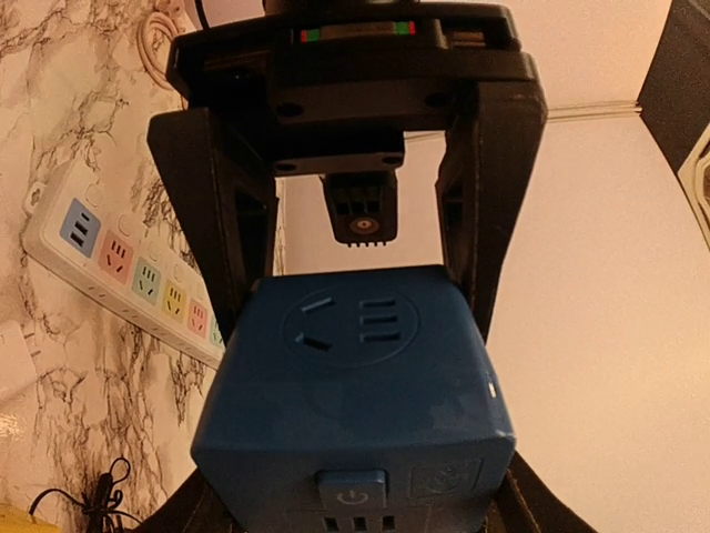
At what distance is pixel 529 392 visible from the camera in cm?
60.4

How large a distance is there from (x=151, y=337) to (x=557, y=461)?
2.149 ft

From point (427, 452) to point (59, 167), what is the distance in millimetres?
307

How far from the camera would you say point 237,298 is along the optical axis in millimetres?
105

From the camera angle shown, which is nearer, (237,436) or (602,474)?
(237,436)

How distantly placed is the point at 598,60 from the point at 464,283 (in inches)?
35.96

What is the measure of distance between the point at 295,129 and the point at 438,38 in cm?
5.9

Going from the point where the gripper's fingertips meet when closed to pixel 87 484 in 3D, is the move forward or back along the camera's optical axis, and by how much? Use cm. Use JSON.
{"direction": "forward", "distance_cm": 11.5}

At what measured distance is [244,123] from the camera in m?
0.105

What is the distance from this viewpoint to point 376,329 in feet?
0.275

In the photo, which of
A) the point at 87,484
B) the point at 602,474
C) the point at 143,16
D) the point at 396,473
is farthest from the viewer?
the point at 602,474

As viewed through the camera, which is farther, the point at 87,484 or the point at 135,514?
the point at 135,514

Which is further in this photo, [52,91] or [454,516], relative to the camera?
[52,91]

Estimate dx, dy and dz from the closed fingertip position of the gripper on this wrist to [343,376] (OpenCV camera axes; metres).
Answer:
(-0.002, -0.030, -0.021)

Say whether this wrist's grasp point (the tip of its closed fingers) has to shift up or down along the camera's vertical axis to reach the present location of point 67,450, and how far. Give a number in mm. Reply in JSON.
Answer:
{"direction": "down", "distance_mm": 82}

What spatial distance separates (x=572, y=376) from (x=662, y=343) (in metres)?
0.220

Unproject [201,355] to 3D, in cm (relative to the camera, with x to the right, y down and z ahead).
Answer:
(-15.8, 10.0, 39.1)

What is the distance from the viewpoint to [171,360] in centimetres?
35.9

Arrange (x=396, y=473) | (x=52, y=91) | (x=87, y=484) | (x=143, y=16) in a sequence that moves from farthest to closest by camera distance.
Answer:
(x=143, y=16)
(x=52, y=91)
(x=87, y=484)
(x=396, y=473)

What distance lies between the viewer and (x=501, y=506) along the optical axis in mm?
66

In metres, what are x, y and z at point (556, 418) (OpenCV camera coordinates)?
(0.373, 0.273, 0.573)

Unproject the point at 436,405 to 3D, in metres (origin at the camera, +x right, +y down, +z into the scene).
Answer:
(0.016, 0.026, 0.065)

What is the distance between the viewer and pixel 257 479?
0.207ft

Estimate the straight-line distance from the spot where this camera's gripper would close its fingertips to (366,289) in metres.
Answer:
0.046

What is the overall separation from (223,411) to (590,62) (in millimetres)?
970

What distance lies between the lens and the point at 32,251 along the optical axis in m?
0.204

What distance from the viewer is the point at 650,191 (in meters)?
0.693
